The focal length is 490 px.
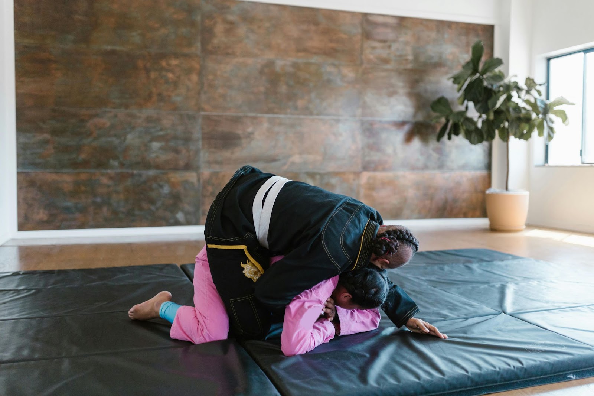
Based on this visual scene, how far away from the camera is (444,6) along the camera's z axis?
21.0 feet

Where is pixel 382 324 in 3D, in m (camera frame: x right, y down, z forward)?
(0.40, 0.60, 2.32)

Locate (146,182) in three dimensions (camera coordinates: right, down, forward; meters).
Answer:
(-1.68, -0.17, 5.48)

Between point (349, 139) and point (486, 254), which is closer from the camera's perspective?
point (486, 254)

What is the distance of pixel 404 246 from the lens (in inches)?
71.5

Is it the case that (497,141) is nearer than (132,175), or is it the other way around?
(132,175)

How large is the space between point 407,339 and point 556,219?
5033 millimetres

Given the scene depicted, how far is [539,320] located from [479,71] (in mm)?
4206

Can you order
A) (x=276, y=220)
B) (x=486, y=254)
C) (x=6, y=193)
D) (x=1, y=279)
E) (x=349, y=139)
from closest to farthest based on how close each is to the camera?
(x=276, y=220), (x=1, y=279), (x=486, y=254), (x=6, y=193), (x=349, y=139)

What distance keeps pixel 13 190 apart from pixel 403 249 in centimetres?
470

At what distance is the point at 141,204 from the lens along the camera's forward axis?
548 cm

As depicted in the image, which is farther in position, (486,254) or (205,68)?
(205,68)

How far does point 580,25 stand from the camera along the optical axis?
19.1 ft

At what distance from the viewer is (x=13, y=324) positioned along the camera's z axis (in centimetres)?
225

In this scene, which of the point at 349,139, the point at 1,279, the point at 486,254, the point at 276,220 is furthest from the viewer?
the point at 349,139

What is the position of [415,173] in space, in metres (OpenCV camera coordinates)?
(1.54, -0.32, 6.41)

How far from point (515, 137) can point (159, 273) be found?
448 centimetres

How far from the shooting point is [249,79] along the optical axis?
5.73 metres

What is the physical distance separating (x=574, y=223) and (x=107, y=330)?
5.68m

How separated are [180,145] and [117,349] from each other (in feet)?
12.6

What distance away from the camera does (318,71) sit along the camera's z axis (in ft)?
19.6

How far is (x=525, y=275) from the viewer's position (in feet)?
11.2

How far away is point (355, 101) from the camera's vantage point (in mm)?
6133
